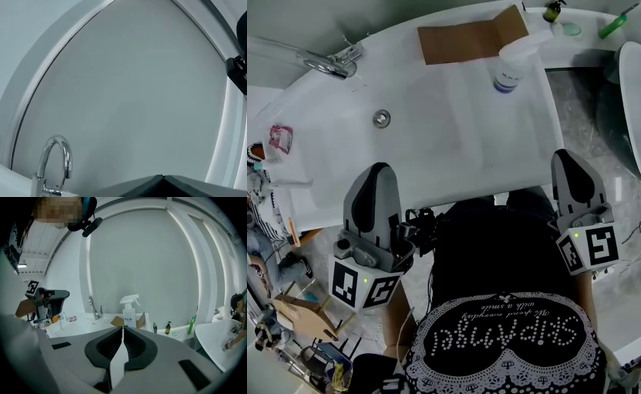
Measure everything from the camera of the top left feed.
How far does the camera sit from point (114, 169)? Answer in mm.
586 millimeters.

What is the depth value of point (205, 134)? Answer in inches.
33.3 inches.

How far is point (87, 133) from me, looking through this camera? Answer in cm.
59.4 centimeters.

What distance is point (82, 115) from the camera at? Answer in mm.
607 millimeters.

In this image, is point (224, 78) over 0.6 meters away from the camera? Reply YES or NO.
YES.

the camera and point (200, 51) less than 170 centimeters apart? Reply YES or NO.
YES.

